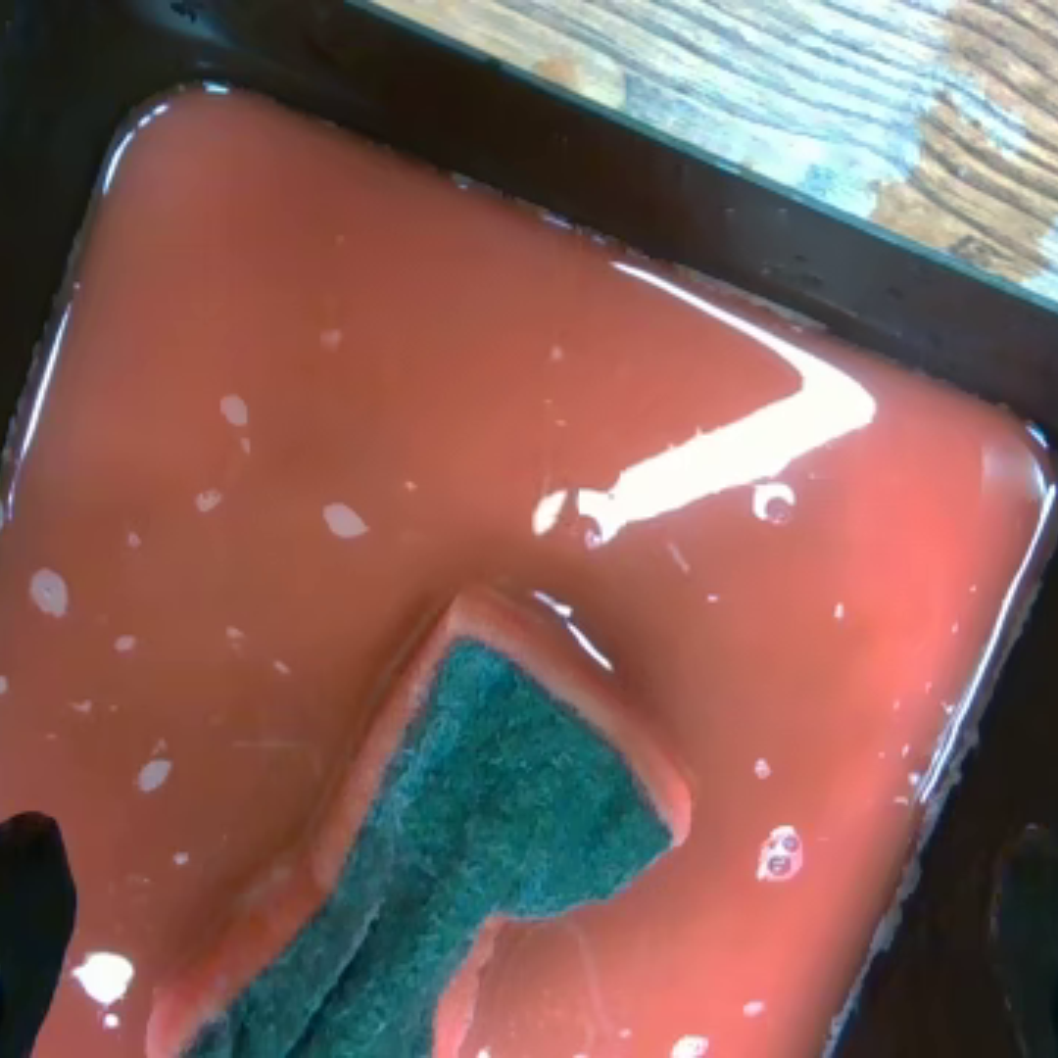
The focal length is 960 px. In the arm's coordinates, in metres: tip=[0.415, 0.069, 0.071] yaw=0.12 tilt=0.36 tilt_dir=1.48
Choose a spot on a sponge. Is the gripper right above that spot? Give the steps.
Sponge: at (509, 806)
Spot straight below the gripper: (504, 729)
Gap right in the image ≈ 0.001 m
Gap up in the image ≈ -0.011 m
Image right, in the arm's axes = (cos(yaw), sin(yaw)) = (cos(0.12), sin(0.12)) = (0.993, 0.120)
Image up, in the arm's axes = (-sin(yaw), cos(yaw)) = (-0.120, 0.993)
Move = gap right * image right + gap up * image up = 0.001 * (0.993, 0.120) + (-0.011) * (-0.120, 0.993) = (0.002, -0.011) m
Target = tip + move = (0.415, 0.069) + (0.002, -0.011) = (0.417, 0.058) m
Length of the move = sqrt(0.002^2 + (-0.011)^2) = 0.011 m
Lined up (within 0.02 m)? 0.011 < 0.02, so yes
